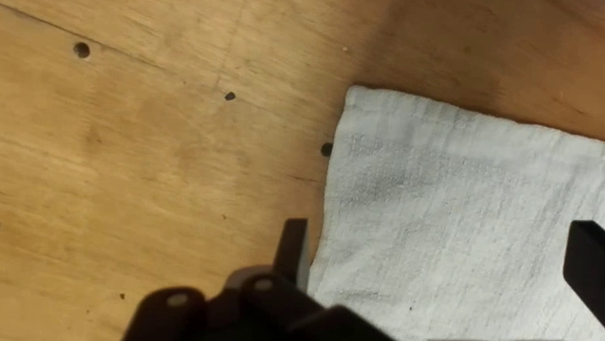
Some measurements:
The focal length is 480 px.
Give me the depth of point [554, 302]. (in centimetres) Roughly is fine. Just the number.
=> 34
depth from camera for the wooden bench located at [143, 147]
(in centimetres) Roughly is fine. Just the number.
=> 32
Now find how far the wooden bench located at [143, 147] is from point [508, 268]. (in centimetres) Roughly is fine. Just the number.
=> 27
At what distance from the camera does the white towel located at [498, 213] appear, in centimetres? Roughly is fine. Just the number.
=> 33
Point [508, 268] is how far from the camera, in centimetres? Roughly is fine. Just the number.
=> 34
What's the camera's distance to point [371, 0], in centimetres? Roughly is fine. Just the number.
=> 29
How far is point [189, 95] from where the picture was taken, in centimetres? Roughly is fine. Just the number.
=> 31
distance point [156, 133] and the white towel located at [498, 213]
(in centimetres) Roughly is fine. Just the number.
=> 24
